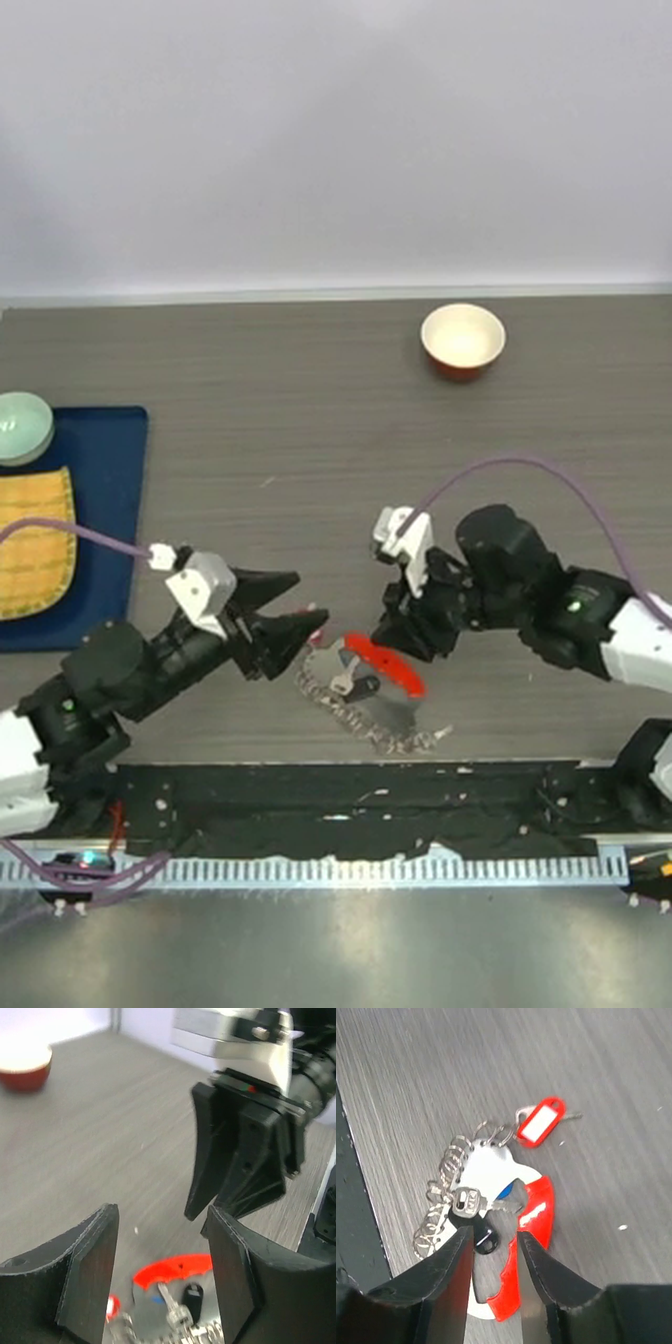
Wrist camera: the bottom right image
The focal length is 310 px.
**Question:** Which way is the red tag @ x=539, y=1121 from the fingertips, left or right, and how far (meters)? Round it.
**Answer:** 0.03 m to the right, roughly.

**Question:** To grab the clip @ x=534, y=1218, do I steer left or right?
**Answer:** Right!

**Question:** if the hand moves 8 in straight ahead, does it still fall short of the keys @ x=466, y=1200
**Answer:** nope

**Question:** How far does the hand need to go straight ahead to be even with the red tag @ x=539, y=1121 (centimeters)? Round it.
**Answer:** Close to 13 cm.

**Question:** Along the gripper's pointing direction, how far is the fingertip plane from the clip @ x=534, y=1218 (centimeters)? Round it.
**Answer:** 6 cm from the fingertips.

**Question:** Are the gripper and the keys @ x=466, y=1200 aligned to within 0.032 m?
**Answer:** nope

